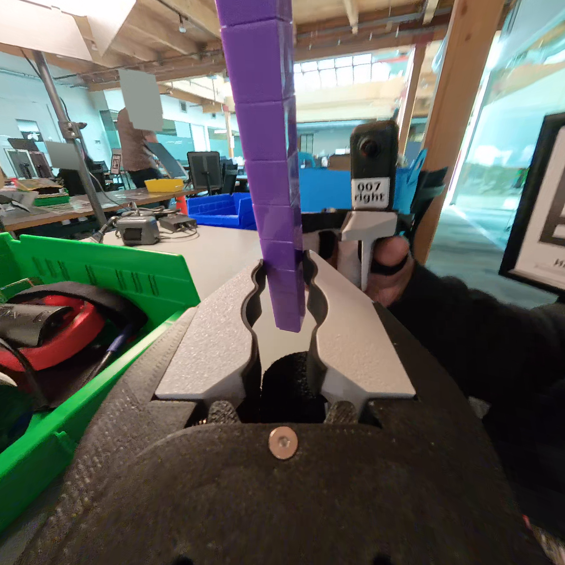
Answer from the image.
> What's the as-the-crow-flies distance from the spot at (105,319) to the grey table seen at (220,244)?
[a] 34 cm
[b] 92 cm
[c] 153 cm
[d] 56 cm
a
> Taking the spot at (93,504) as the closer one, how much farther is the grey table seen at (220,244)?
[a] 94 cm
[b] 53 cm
b
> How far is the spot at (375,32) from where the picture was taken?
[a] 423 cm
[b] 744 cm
a
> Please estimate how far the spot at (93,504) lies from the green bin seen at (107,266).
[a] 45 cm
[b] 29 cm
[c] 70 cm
b
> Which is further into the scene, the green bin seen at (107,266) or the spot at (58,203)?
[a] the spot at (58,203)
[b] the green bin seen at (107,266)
a
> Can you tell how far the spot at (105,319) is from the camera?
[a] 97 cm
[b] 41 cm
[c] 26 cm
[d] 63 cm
c
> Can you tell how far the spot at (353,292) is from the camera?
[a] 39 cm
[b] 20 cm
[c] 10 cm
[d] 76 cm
c
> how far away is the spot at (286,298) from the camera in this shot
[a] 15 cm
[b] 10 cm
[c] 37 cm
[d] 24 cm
a
